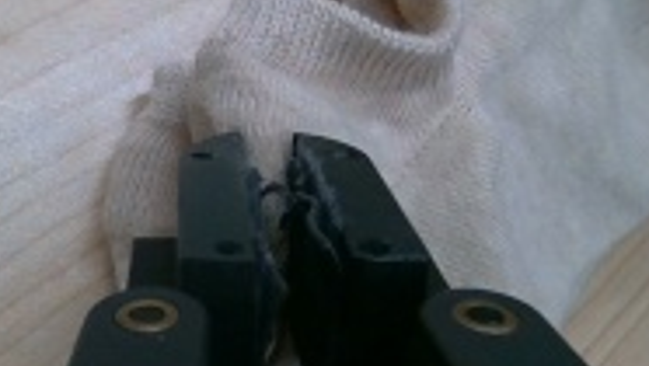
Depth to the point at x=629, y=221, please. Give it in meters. About 0.177 m
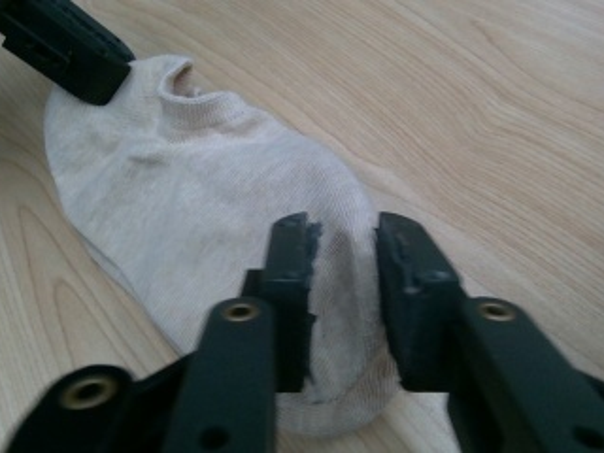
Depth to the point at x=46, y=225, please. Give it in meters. About 0.183 m
